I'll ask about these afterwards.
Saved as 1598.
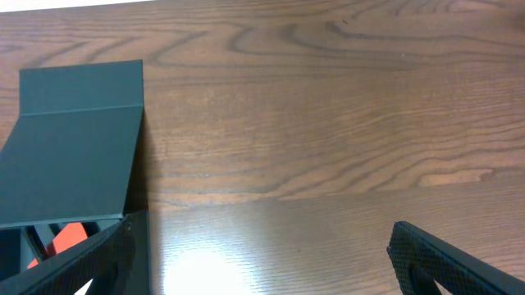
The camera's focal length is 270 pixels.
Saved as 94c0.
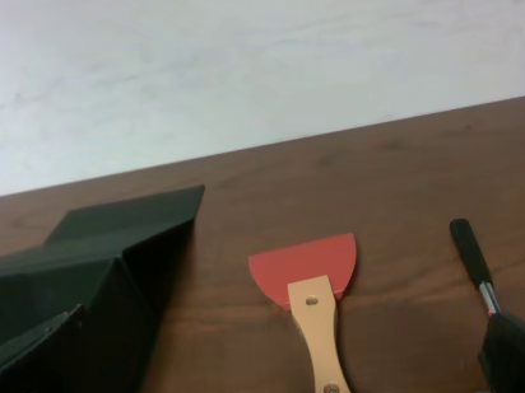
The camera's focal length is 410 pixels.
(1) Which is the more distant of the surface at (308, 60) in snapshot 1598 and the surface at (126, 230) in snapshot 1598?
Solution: The more distant is the surface at (308, 60) in snapshot 1598.
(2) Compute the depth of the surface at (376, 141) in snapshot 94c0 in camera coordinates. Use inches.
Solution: Its depth is about 21.6 inches.
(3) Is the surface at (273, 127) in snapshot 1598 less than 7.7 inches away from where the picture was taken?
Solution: No
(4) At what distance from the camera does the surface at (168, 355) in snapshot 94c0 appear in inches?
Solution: 12.6 inches from the camera.
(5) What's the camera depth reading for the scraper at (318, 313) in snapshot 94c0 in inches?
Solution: 11.9 inches from the camera.
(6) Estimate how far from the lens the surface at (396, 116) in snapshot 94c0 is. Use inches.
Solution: 23.0 inches.
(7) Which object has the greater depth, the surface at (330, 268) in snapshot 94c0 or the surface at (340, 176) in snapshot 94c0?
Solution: The more distant is the surface at (340, 176) in snapshot 94c0.
